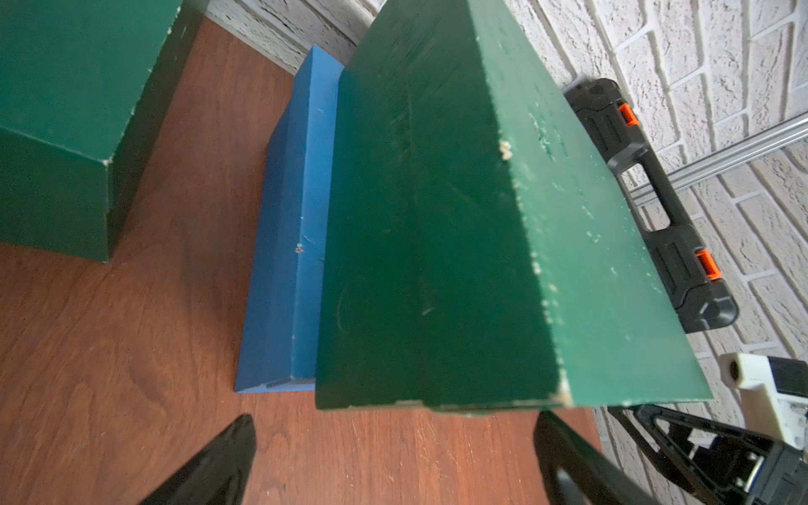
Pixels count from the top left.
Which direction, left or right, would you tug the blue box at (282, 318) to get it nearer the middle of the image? Right
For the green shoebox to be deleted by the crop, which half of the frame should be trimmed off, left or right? Left
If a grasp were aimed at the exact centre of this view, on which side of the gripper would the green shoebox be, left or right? Left
